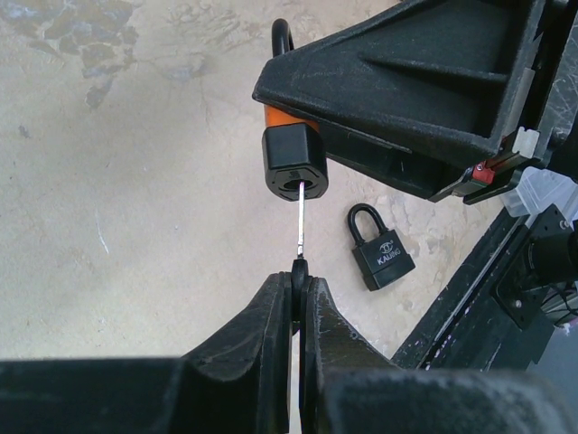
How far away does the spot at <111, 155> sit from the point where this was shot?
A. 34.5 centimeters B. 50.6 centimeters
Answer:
A.
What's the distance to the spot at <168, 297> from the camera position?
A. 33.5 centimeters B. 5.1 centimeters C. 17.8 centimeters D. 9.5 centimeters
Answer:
A.
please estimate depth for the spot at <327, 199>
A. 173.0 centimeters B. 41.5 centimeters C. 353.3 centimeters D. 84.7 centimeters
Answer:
B.
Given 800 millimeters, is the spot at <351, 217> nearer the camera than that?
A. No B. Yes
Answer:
B.
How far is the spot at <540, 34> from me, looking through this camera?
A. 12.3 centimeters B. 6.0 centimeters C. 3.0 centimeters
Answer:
A.
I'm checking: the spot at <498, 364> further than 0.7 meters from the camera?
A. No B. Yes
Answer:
A.
